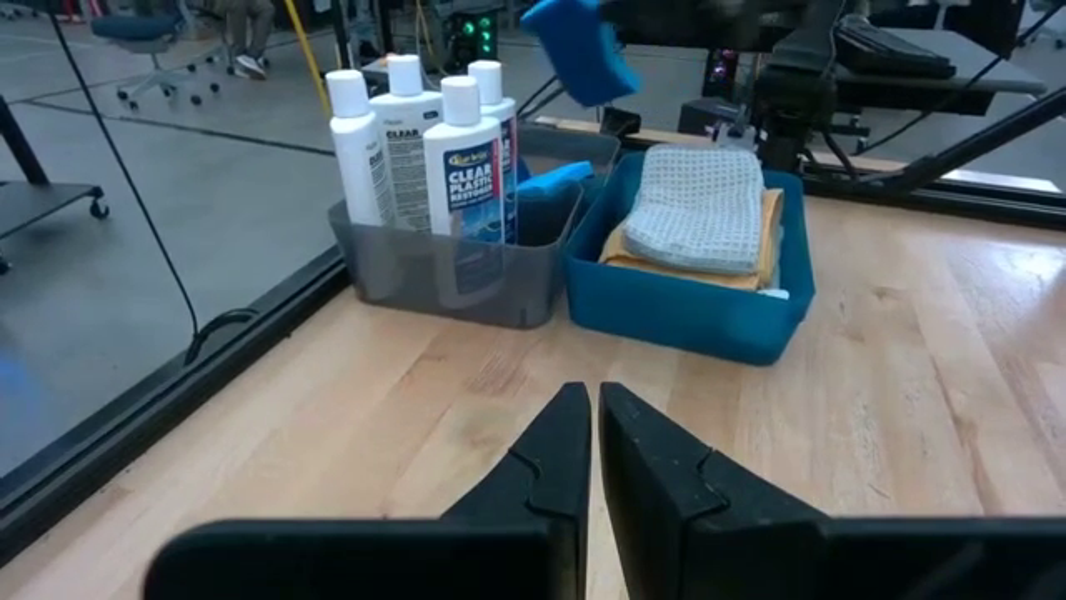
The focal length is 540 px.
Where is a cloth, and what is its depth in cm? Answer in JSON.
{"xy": [690, 227], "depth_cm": 44.8}
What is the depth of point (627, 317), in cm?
42.6
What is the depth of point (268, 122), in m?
3.568
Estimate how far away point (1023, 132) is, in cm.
57.0
